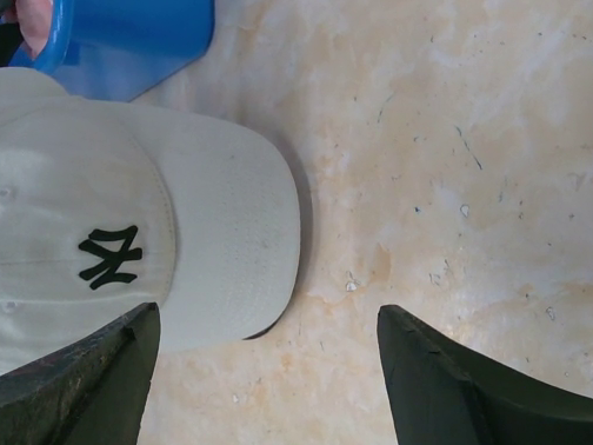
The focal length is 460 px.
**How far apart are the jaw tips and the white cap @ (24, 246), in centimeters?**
about 13.0cm

